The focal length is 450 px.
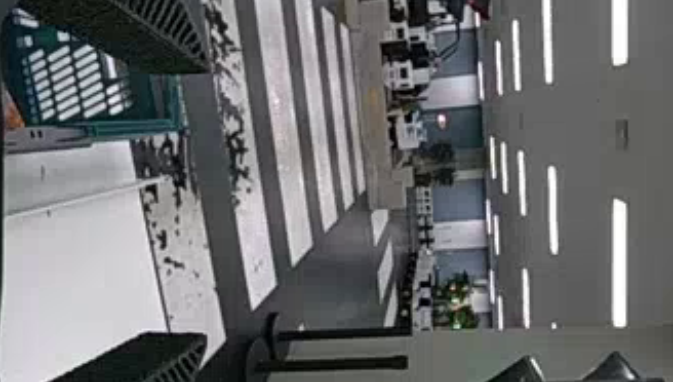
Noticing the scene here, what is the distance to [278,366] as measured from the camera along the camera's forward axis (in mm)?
2476

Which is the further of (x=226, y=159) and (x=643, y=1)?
(x=643, y=1)

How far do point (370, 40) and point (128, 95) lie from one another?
7162 mm

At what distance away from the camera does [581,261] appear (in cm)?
488.6

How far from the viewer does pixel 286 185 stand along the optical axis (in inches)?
130.54

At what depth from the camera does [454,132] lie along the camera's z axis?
13.744 m

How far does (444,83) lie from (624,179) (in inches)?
417.99

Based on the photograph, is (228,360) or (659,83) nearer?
(228,360)

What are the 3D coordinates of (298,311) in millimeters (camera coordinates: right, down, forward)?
(-278, 905, 3359)

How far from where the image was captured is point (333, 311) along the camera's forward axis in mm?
4285

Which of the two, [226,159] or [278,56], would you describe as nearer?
[226,159]

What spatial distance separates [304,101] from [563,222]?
12.547 ft

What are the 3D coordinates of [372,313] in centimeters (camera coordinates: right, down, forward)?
(51.9, 173.8, 626.1)

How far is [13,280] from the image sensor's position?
439 mm

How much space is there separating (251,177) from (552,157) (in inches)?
186.81

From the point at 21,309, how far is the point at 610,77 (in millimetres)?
4439

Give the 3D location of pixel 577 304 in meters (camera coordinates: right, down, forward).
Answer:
(2.947, 1.395, 5.147)

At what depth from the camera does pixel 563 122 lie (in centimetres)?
530.6

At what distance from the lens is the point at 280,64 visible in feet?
11.139

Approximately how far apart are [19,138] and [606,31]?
460.1 cm

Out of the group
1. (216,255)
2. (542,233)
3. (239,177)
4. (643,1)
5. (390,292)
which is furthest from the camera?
(390,292)

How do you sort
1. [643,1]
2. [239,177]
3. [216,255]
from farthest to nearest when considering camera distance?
1. [643,1]
2. [239,177]
3. [216,255]

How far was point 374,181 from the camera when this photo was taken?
268.21 inches
